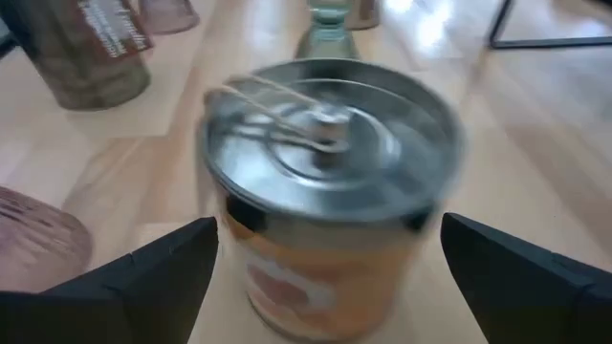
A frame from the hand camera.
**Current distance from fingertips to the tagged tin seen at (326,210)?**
roughly 40 millimeters

